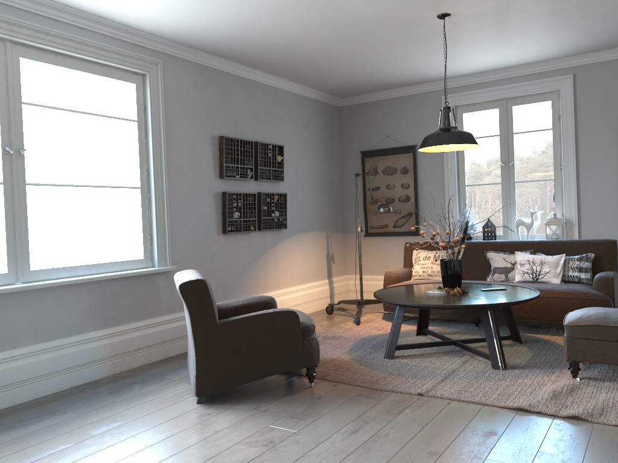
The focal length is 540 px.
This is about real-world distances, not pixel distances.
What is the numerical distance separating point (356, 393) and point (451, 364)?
36.0 inches

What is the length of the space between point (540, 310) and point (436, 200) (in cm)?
221

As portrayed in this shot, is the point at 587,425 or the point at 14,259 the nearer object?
the point at 587,425

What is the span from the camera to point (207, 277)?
5.07m

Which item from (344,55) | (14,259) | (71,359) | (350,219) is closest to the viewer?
(14,259)

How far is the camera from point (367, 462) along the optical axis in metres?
2.47

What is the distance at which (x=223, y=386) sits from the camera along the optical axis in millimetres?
3370

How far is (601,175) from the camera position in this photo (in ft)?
18.4

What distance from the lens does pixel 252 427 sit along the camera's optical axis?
294 cm

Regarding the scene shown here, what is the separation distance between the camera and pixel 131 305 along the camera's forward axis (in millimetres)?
4333

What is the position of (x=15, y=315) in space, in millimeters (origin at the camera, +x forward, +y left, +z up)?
(3556, 1951, -583)

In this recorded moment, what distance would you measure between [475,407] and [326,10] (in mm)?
3022

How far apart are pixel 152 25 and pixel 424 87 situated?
3.54 meters

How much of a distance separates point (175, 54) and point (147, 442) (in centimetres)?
336

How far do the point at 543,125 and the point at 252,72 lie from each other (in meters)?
3.25

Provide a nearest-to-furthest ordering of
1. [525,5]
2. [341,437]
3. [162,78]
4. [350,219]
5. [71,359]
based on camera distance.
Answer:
[341,437] → [71,359] → [525,5] → [162,78] → [350,219]

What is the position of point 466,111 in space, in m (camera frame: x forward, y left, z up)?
(6.40, -1.88, 1.39)

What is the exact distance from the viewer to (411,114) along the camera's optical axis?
673 centimetres

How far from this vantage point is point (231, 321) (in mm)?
3387

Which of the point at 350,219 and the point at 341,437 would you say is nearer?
the point at 341,437

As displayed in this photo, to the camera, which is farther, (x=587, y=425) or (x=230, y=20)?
(x=230, y=20)

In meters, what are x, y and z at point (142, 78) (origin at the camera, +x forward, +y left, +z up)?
(4.56, 1.42, 1.28)

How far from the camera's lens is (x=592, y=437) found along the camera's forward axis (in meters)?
2.63
